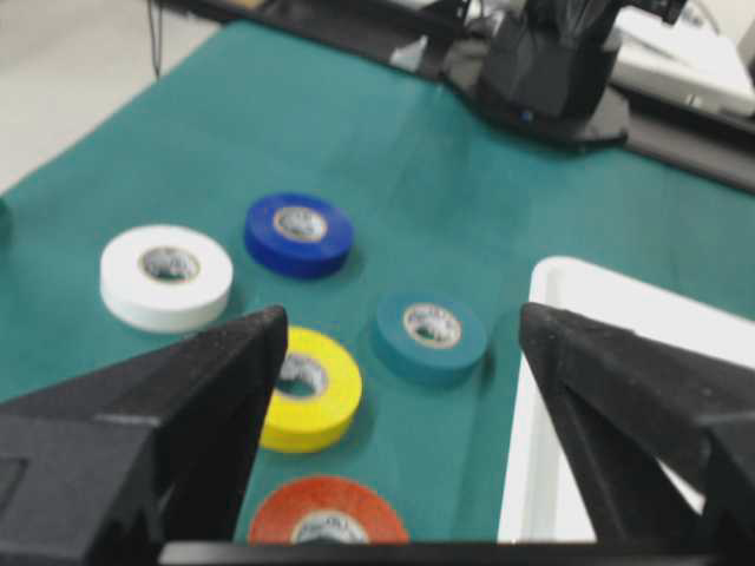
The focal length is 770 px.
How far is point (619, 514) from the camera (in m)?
0.116
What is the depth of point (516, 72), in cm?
75.4
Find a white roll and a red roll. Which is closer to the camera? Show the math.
White roll: at (166, 277), depth: about 47.8 cm
Red roll: at (328, 519), depth: about 35.8 cm
Depths: 35.8 < 47.8
Closer: red roll
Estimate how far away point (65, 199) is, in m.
0.507
